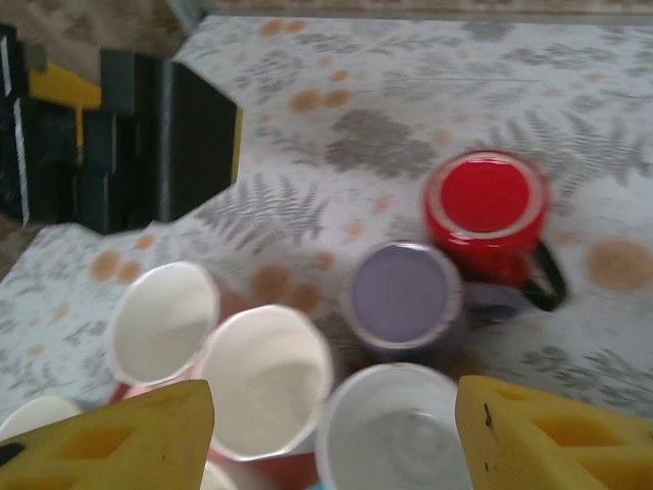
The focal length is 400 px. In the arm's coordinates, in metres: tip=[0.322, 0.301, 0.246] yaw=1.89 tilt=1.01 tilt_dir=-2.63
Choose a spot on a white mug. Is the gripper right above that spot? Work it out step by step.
White mug: pixel (398, 434)
Spot straight below the gripper: (425, 451)
Error right in the image ≈ -0.016 m
Error up in the image ≈ 0.012 m
Image right, in the arm's axes = (cos(yaw), sin(yaw)) = (cos(1.89), sin(1.89)) = (-0.314, 0.949)
Image up, in the arm's axes = (-sin(yaw), cos(yaw)) = (-0.949, -0.314)
Move = error right × image right + error up × image up = -0.016 × (-0.314, 0.949) + 0.012 × (-0.949, -0.314) = (-0.006, -0.019) m
Goal = tip + move = (0.322, 0.301) + (-0.006, -0.019) = (0.316, 0.282) m
Distance to move = √((-0.006)² + (-0.019)²) = 0.01992 m
Lined up (within 0.02 m)? 0.01992 < 0.02, so yes
